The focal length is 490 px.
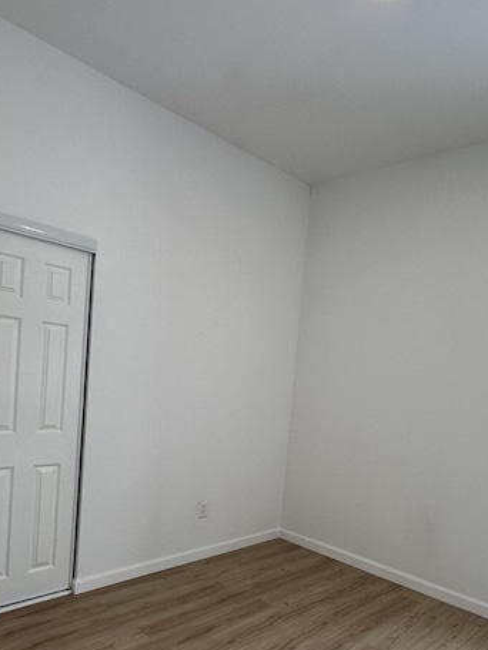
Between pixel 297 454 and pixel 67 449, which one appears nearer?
pixel 67 449

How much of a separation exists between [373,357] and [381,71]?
1.80m

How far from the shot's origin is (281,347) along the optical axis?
4.19m

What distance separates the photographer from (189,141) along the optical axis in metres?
3.62

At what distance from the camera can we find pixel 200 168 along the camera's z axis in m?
3.68

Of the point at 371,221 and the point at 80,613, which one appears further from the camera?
the point at 371,221

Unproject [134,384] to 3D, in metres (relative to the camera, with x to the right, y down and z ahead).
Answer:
(-0.70, 0.42, 3.26)

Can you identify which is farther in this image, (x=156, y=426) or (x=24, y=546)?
(x=156, y=426)

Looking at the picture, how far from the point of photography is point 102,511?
10.0 ft

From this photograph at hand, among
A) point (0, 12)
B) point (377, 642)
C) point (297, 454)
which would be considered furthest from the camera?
point (297, 454)

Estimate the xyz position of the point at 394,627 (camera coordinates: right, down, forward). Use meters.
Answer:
(0.89, 1.79, 2.56)

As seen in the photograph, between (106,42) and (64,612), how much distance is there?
3076mm

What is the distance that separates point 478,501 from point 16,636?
2.78m

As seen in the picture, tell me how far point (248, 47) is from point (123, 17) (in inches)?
23.9

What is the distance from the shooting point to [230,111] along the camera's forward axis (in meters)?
3.43

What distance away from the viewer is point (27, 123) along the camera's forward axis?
9.60ft

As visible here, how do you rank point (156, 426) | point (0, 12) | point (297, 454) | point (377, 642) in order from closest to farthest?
1. point (377, 642)
2. point (0, 12)
3. point (156, 426)
4. point (297, 454)

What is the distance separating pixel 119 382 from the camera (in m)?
3.19

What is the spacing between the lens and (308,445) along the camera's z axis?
4.04m

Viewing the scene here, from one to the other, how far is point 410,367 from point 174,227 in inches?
74.4

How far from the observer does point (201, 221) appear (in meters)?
3.67

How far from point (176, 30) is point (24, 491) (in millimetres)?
2524

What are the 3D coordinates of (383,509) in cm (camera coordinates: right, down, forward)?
(104, 139, 340)
